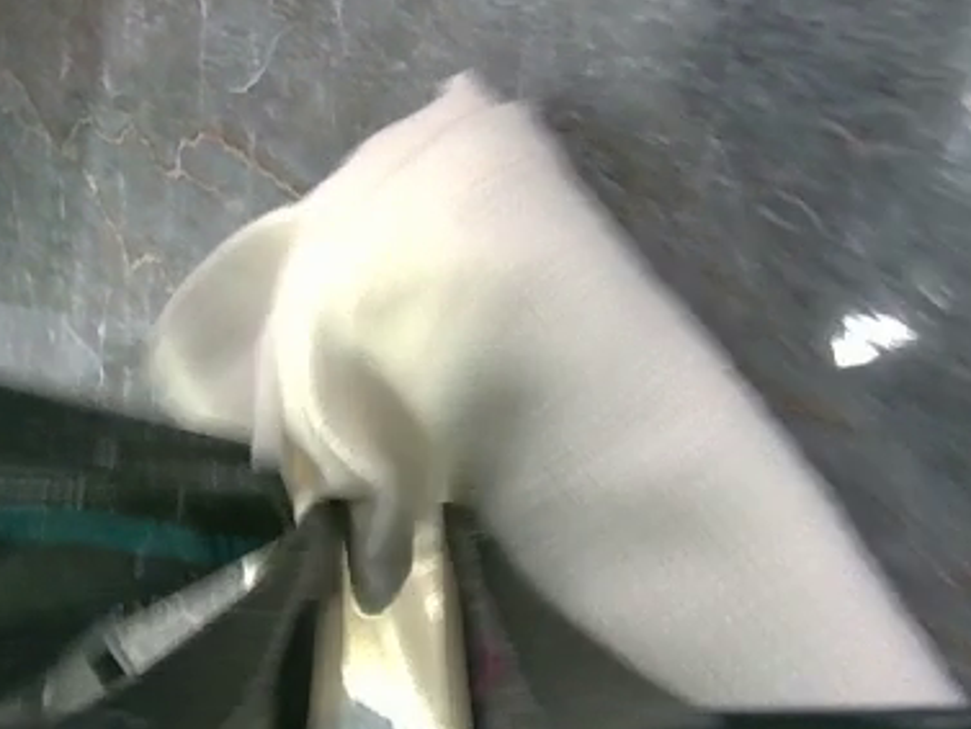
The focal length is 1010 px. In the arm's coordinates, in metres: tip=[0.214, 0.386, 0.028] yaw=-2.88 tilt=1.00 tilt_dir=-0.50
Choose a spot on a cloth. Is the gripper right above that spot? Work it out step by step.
Cloth: at (431, 333)
Spot straight below the gripper: (476, 501)
Gap right in the picture ≈ 0.016 m (measured parallel to the ground, though from here the point appears left of the landing spot)
Gap up in the picture ≈ 0.033 m
Picture right, in the arm's axes = (cos(yaw), sin(yaw)) = (cos(-2.88), sin(-2.88)) = (-0.966, -0.259)
Picture up, in the arm's axes = (-sin(yaw), cos(yaw)) = (0.259, -0.966)
Move = gap right * picture right + gap up * picture up = 0.016 * (-0.966, -0.259) + 0.033 * (0.259, -0.966) = (-0.007, -0.036) m
Goal = tip + move = (0.214, 0.386) + (-0.007, -0.036) = (0.207, 0.350) m
Distance to move = sqrt((-0.007)^2 + (-0.036)^2) = 0.037 m
Lined up (within 0.02 m)? 0.037 >= 0.02, so no
